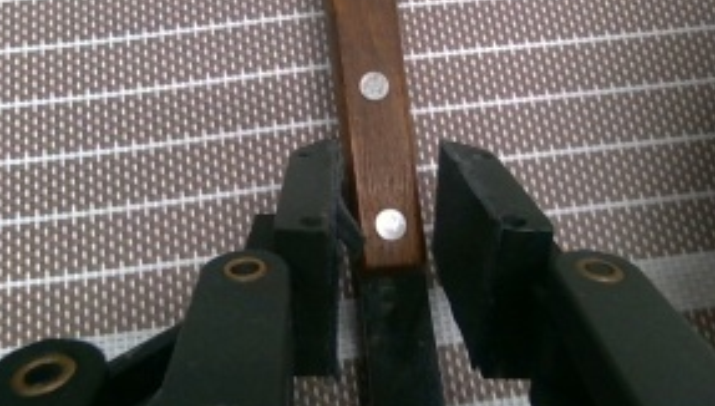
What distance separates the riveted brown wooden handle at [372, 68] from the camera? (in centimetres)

9.8 cm

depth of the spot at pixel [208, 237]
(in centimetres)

11.0 cm

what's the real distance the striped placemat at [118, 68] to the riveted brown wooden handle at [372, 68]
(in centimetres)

5.8 cm

